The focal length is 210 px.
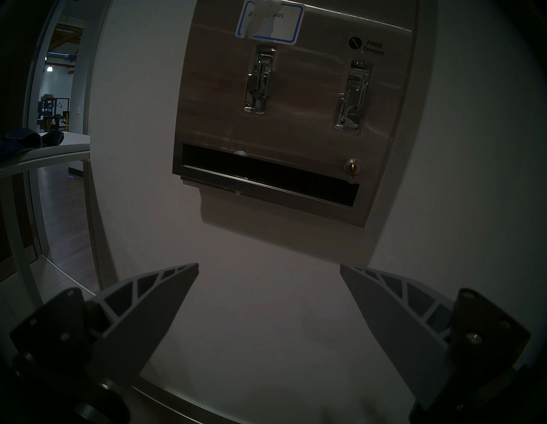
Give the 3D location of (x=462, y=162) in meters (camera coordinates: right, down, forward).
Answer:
(0.294, -0.073, 0.270)

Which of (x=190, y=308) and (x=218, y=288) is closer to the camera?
(x=218, y=288)

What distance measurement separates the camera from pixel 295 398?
0.493 metres

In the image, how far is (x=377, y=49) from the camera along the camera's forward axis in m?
0.218

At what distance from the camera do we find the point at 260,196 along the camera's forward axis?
0.311 metres

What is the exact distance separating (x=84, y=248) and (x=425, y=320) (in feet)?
7.625

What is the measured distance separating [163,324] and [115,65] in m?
0.531

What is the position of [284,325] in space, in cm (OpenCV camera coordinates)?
(3.1, 24.7, 43.0)

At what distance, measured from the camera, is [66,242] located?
1.624m

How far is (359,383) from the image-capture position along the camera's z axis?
1.398 feet

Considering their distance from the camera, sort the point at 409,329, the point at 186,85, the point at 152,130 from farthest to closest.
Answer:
the point at 152,130 → the point at 186,85 → the point at 409,329

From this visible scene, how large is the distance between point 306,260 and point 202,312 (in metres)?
0.296

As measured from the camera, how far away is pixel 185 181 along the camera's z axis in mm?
392

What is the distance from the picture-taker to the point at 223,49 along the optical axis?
0.852 feet

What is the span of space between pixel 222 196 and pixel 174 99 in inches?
7.71

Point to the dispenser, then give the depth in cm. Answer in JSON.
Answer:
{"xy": [296, 124], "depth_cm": 26.9}

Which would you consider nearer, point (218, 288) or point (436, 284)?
point (436, 284)

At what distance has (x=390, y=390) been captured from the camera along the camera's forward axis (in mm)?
412
